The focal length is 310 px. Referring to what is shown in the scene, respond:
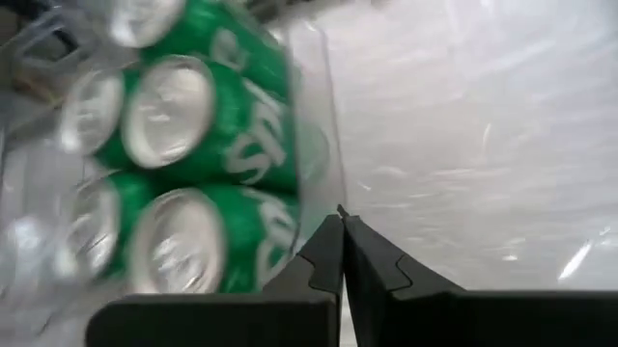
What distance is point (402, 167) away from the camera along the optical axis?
22.2 cm

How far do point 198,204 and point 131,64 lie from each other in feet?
0.324

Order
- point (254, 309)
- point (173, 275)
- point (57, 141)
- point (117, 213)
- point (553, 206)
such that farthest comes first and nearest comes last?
point (57, 141), point (553, 206), point (117, 213), point (173, 275), point (254, 309)

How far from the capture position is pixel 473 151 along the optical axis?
203 mm

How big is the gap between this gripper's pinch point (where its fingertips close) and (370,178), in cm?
12.7

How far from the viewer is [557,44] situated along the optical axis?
0.191 metres

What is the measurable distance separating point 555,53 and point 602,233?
10.9 centimetres

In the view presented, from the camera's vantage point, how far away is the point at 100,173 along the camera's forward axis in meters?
0.169

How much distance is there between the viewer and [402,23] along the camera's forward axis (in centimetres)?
23.7

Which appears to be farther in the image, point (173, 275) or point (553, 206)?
point (553, 206)

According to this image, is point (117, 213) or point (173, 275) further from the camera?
point (117, 213)

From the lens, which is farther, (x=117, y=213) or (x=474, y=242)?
(x=474, y=242)

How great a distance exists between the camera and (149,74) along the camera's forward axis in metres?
0.161

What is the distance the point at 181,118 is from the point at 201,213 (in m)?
0.046

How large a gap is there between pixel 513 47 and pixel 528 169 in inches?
3.14

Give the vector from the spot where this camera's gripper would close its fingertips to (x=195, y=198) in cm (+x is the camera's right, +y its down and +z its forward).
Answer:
(-6.1, -0.9, 2.3)

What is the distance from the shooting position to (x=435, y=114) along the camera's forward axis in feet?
0.713

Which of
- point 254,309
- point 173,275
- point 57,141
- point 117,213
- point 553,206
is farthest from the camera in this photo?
point 57,141

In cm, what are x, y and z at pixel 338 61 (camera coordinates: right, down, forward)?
(1.9, -9.3, 25.7)

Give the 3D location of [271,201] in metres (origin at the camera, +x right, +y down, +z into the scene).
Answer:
(-0.021, 0.013, 0.150)

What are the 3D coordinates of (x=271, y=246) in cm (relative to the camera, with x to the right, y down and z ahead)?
(-1.9, 3.1, 13.6)

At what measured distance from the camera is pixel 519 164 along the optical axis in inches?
7.50

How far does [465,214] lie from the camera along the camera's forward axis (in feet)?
0.656

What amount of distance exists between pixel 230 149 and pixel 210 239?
0.042m

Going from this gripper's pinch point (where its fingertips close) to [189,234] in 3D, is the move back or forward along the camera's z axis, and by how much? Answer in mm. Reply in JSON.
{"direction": "forward", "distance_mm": 21}

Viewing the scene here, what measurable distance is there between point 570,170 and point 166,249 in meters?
0.218

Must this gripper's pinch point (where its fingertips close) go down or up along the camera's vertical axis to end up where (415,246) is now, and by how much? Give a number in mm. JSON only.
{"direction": "down", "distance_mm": 29}
